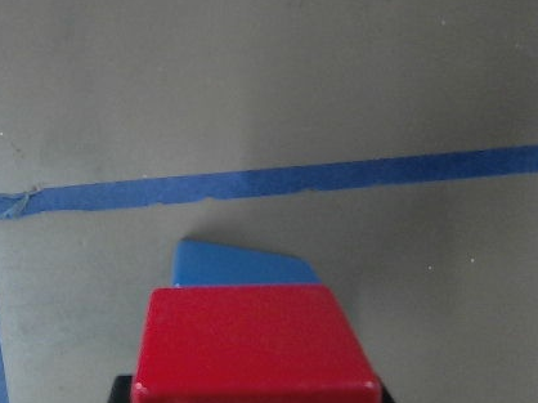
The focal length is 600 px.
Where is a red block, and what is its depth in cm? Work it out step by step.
Pixel: (256, 389)
Edges: (133, 392), (380, 392)
Size in pixels = 380 - 133 = 247 px
True size ≈ 5.1 cm
Distance from the camera = focal length * true size / size in pixels = 600 * 5.1 / 247 = 12.4 cm
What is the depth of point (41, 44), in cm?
20.5
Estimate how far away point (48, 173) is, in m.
0.213
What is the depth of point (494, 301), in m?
0.224
